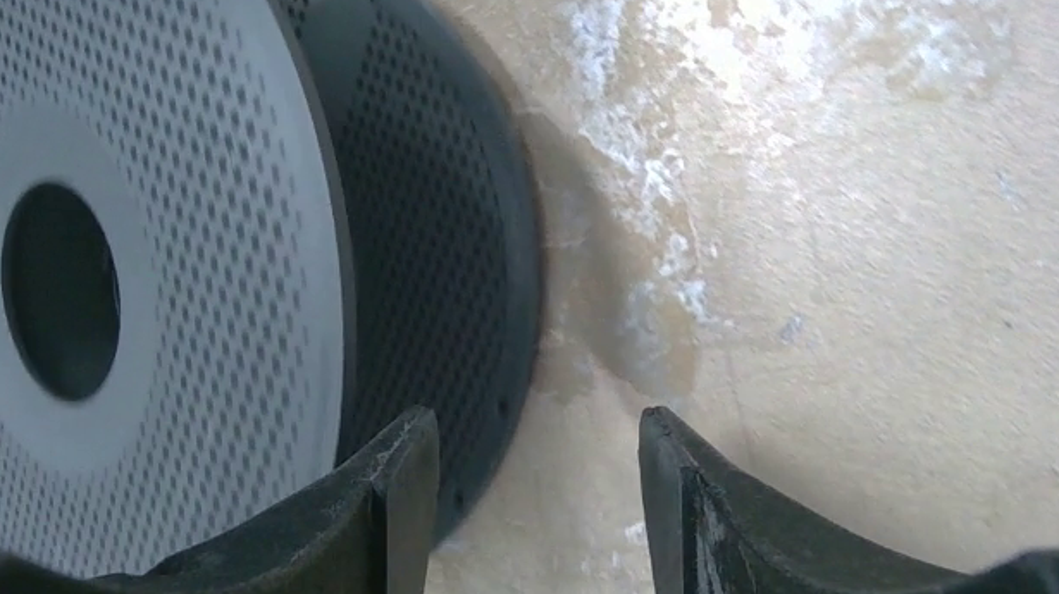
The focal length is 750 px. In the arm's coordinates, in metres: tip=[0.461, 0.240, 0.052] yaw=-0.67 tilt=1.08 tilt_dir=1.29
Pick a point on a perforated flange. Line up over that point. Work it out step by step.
Perforated flange: pixel (88, 73)
Where the gripper would land: (617, 415)
Offset right in the picture ≈ -0.080 m
Offset up in the picture ≈ 0.074 m
Picture right, in the arm's axes = (cos(yaw), sin(yaw)) = (cos(-0.67), sin(-0.67)) = (0.784, -0.621)
Picture up, in the arm's axes = (-sin(yaw), cos(yaw)) = (0.621, 0.784)
Move = offset right × picture right + offset up × picture up = -0.080 × (0.784, -0.621) + 0.074 × (0.621, 0.784) = (-0.017, 0.108) m
Goal = tip + move = (0.461, 0.240) + (-0.017, 0.108) = (0.444, 0.348) m
Length of the move = √((-0.017)² + 0.108²) = 0.109 m
Lined up already (within 0.02 m)? 0.109 ≥ 0.02, so no
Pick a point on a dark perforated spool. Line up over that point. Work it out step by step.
Dark perforated spool: pixel (427, 150)
Where the gripper would land: (617, 415)
Offset right in the picture ≈ -0.050 m
Offset up in the picture ≈ 0.069 m
Picture right, in the arm's axes = (cos(yaw), sin(yaw)) = (cos(-0.67), sin(-0.67)) = (0.784, -0.621)
Picture up, in the arm's axes = (-sin(yaw), cos(yaw)) = (0.621, 0.784)
Move = offset right × picture right + offset up × picture up = -0.050 × (0.784, -0.621) + 0.069 × (0.621, 0.784) = (0.004, 0.085) m
Goal = tip + move = (0.461, 0.240) + (0.004, 0.085) = (0.465, 0.325) m
Length of the move = √(0.004² + 0.085²) = 0.085 m
Lined up already (within 0.02 m)? 0.085 ≥ 0.02, so no
